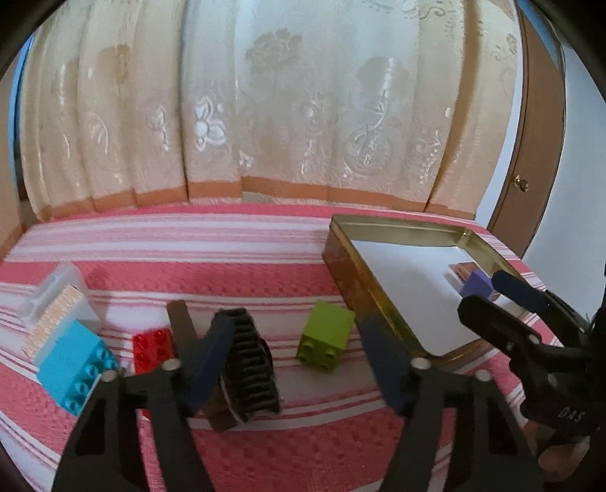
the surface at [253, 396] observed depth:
10.0 centimetres.
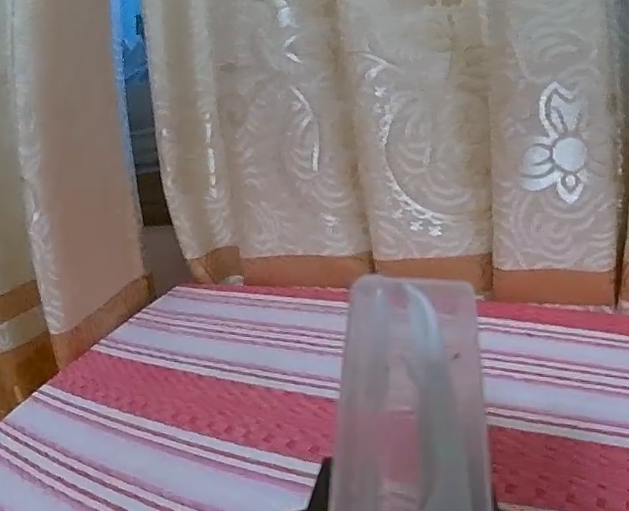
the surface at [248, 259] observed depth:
45.9 centimetres.
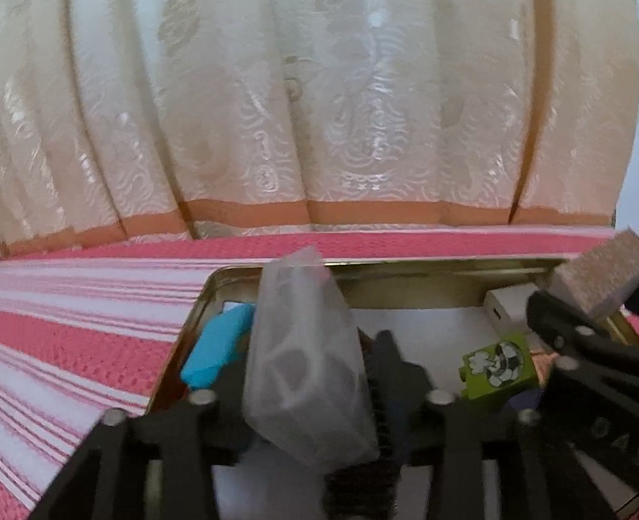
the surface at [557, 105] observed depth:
24.6 centimetres.
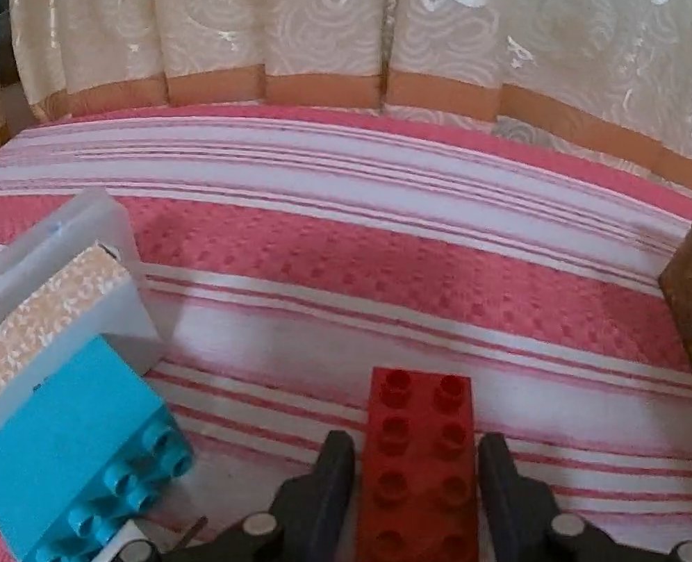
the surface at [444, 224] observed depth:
21.7 centimetres.
